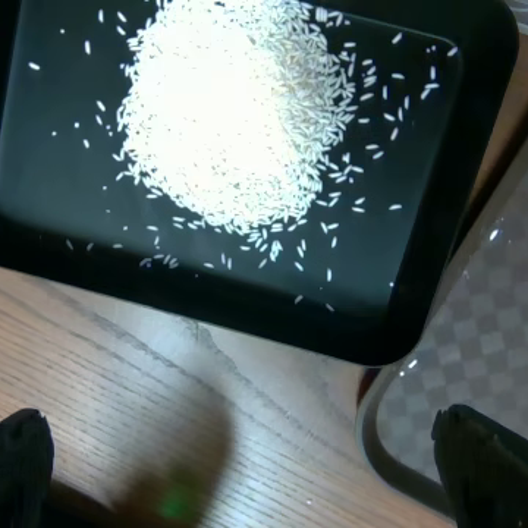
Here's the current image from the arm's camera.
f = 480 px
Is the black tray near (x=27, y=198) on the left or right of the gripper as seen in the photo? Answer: left
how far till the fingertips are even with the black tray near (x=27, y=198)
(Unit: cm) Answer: 20.4
